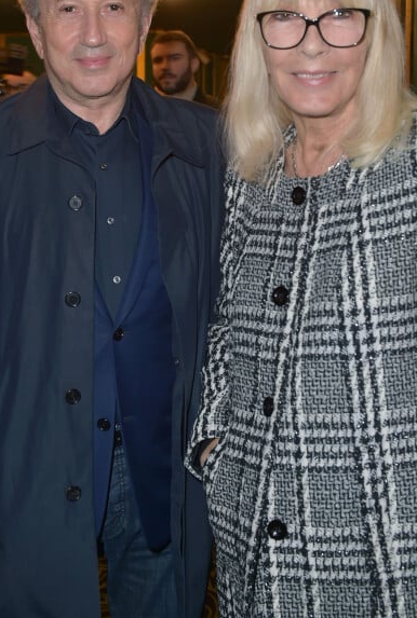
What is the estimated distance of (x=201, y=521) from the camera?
1.86m

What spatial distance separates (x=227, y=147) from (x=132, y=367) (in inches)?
20.6

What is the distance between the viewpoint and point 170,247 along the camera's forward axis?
1.73m

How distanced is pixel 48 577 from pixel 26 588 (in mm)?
48

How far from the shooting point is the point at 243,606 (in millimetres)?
1525

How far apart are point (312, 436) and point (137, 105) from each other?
35.9 inches

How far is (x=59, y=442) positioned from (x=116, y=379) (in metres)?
0.17

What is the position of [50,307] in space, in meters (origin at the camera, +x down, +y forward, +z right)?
(0.00, 1.67, -0.32)

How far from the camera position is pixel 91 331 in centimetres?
166

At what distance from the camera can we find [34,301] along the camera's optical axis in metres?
1.67

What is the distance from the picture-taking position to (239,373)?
5.16 feet

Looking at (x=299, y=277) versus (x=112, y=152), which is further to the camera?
(x=112, y=152)

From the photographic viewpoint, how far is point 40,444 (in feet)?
5.49

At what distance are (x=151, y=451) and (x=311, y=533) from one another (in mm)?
460

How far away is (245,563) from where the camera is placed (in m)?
1.49

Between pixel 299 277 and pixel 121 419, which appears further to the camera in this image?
pixel 121 419

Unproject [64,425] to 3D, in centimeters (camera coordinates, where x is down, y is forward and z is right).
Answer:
(23, 167, -29)

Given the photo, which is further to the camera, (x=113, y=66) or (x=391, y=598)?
(x=113, y=66)

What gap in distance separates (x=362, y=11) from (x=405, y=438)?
2.42ft

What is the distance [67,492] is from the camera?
1.69 m

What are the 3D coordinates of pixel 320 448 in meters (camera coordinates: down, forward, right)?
(0.23, 1.41, 0.19)
